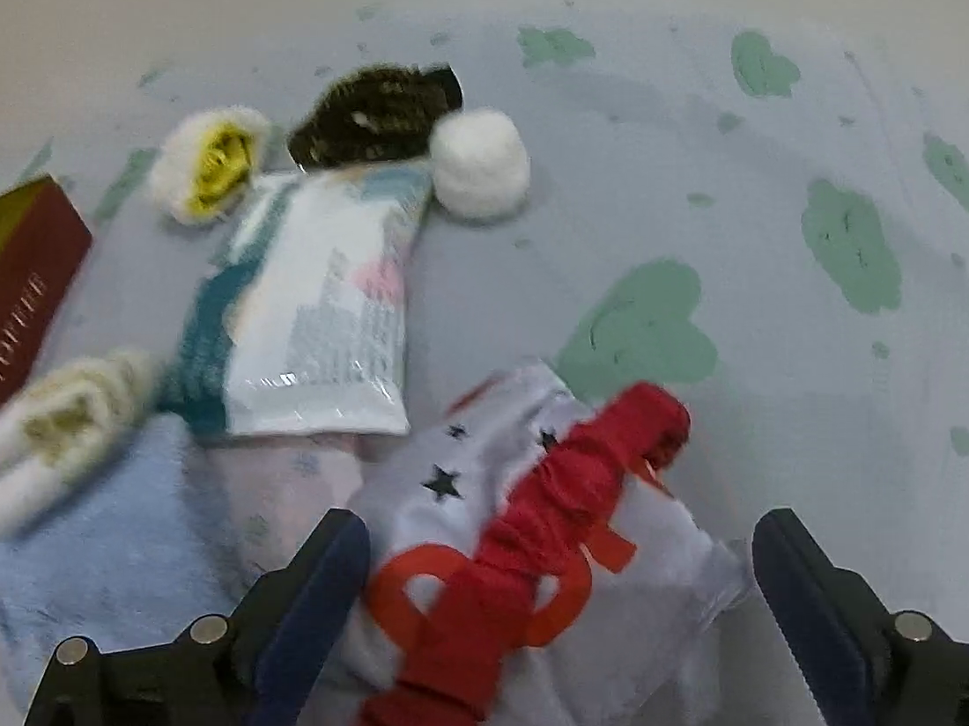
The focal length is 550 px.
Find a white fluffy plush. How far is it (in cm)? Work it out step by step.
Position in the image: (477, 152)
Edges: (432, 170), (529, 159)
Size in pixels = sqrt((529 - 432)^2 + (170 - 159)^2) = 98 px
True size ≈ 3.5 cm
Depth = focal length * true size / size in pixels = 550 * 3.5 / 98 = 19.6 cm
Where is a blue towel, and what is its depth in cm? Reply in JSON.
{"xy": [135, 553], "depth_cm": 9.0}
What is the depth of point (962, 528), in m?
0.135
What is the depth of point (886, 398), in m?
0.162
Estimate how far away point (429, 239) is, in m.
0.199
